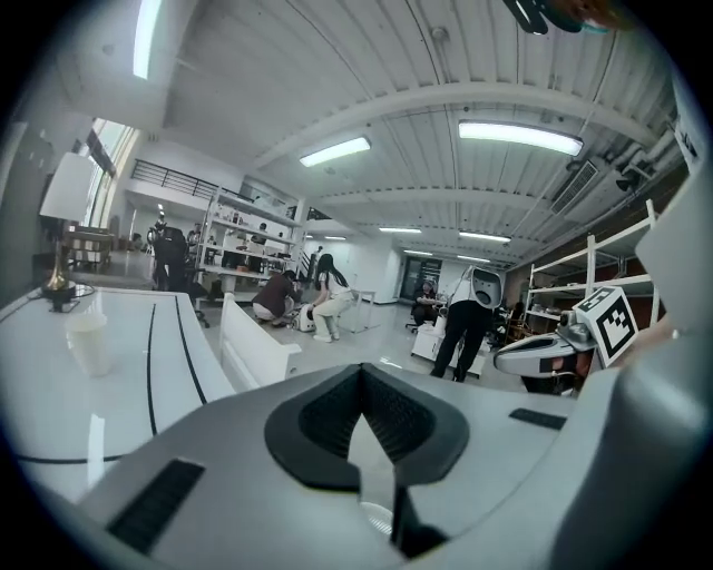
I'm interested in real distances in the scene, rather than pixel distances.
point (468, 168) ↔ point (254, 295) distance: 4.41 m.
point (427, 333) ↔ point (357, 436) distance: 1.69 m.
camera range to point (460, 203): 3.00 m.
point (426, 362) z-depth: 2.15 m.
